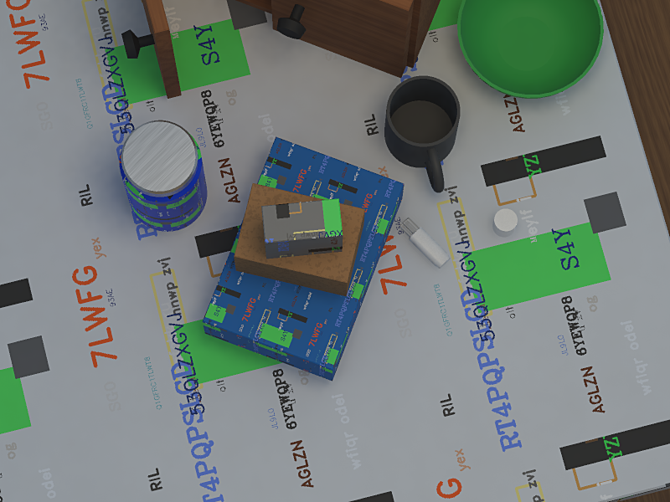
Prompt: How far off is the bowl at (530,43) from whoever took this picture in m?
Response: Around 2.49 m.

Prompt: Say the depth of the jar at (163,176). (in m)
Response: Around 2.31 m.

Prompt: Let me know the depth of the mug at (422,125). (in m)
Response: Around 2.47 m.

